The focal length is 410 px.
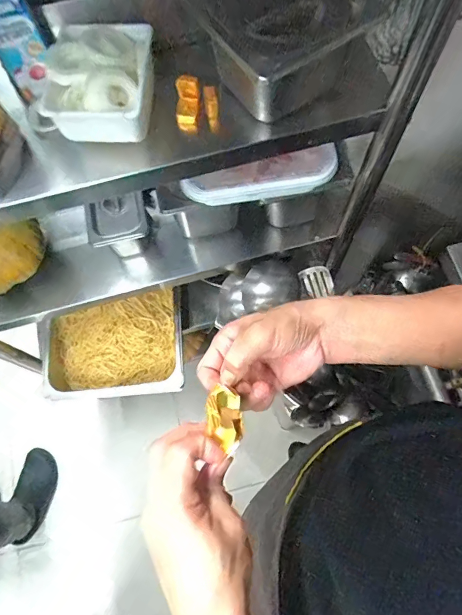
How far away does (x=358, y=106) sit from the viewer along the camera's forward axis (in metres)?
0.575

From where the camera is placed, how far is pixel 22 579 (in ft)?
5.086

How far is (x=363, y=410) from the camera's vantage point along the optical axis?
33.57 inches

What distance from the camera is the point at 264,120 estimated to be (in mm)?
506

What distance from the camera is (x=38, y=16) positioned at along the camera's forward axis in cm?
49.6

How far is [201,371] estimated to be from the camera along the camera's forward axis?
0.392 m

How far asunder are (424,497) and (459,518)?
0.042m

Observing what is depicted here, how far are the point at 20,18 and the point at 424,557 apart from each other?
63.0cm

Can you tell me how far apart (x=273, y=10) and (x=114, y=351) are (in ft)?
2.557

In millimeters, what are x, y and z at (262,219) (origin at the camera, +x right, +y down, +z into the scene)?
(63, -176, 822)

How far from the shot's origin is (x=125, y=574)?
73.06 inches

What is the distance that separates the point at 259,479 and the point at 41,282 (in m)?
1.002

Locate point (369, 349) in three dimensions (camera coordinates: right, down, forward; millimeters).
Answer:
(133, 40, 394)

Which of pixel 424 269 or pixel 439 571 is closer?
pixel 439 571

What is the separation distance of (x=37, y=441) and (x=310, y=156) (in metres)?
1.830

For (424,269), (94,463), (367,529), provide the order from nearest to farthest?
(367,529) → (424,269) → (94,463)

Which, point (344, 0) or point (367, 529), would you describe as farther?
point (344, 0)

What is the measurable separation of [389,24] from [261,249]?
421mm

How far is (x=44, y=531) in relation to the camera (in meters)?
1.809

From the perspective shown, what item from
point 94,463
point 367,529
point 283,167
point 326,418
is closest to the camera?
point 367,529

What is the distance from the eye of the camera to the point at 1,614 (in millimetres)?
1491

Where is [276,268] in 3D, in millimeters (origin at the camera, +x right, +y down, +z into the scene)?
(92, -78, 827)

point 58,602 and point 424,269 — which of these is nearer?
point 424,269
